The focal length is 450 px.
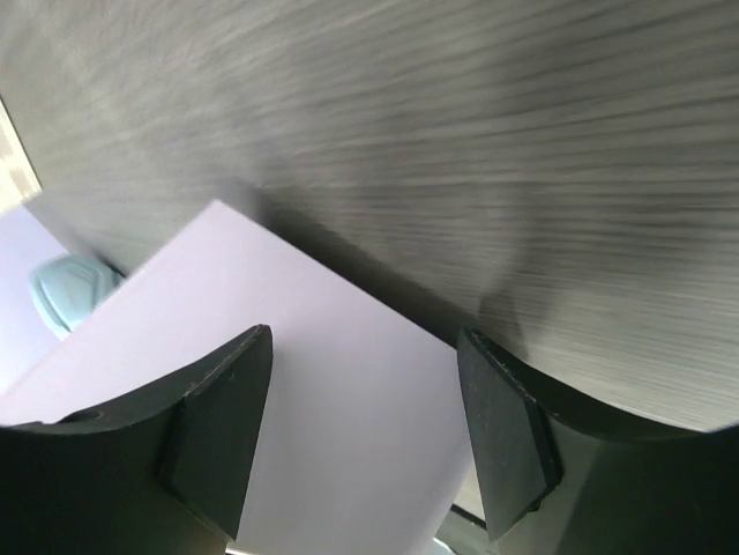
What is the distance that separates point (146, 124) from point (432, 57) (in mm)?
168

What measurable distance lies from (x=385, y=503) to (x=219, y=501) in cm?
6.1

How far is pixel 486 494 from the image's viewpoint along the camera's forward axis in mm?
111

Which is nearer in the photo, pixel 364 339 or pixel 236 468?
pixel 236 468

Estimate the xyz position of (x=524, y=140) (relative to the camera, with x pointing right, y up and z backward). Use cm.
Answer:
(3.4, 3.0, -10.1)

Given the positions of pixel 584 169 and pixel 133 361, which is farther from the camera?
pixel 133 361

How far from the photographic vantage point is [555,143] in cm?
9.7

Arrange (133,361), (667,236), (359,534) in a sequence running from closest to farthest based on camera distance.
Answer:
(667,236) < (359,534) < (133,361)

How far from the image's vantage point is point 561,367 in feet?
0.49

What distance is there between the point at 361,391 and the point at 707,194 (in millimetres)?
111

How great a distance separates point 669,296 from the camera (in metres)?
0.11

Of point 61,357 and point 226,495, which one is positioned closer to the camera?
point 226,495

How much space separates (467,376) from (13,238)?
0.78 metres

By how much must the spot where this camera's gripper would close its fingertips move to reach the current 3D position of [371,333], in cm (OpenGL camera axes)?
(0.3, -0.2, -1.4)

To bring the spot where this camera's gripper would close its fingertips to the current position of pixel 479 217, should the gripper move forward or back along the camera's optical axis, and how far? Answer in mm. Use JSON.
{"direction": "back", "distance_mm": 24}

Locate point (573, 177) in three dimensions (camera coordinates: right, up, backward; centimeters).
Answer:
(4.5, 2.2, -10.0)

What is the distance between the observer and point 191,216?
0.865ft

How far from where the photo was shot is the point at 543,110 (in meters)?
0.09

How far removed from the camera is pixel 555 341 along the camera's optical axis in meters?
0.14

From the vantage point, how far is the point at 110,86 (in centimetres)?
20.9

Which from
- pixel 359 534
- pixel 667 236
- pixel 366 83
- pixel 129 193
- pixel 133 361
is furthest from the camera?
pixel 129 193

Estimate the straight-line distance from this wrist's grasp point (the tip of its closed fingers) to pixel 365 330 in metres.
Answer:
0.01

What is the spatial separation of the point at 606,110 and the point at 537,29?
20 millimetres

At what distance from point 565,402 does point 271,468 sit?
101mm

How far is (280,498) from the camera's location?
142mm

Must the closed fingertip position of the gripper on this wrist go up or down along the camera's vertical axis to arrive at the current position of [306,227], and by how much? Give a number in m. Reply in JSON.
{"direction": "up", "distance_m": 0.039}

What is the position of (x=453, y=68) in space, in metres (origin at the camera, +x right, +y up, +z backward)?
(0.018, 0.046, -0.099)
